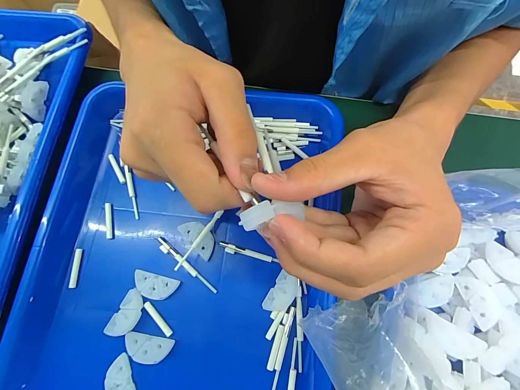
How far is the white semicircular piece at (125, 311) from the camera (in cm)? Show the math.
Edges: (136, 288), (106, 335)
Physical size ≈ 4.5 cm
Size in pixels = √((136 − 106)² + (335 − 288)²) = 56 px
Focal length ≈ 280 px
Distance = focal length × physical size ÷ size in pixels = 280 × 4.5 ÷ 56 = 22.5 cm
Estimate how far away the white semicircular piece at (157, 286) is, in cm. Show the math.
Edges: (134, 274), (179, 286)
Physical size ≈ 4.0 cm
Size in pixels = √((179 − 134)² + (286 − 274)²) = 47 px
Distance = focal length × physical size ÷ size in pixels = 280 × 4.0 ÷ 47 = 23.8 cm
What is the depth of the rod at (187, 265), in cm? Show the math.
Edges: (157, 238), (215, 293)
Physical size ≈ 6.9 cm
Size in pixels = √((215 − 157)² + (293 − 238)²) = 80 px
Distance = focal length × physical size ÷ size in pixels = 280 × 6.9 ÷ 80 = 24.1 cm
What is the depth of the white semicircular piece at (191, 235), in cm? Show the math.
Edges: (178, 226), (210, 256)
Physical size ≈ 3.9 cm
Size in pixels = √((210 − 178)² + (256 − 226)²) = 44 px
Distance = focal length × physical size ÷ size in pixels = 280 × 3.9 ÷ 44 = 24.8 cm
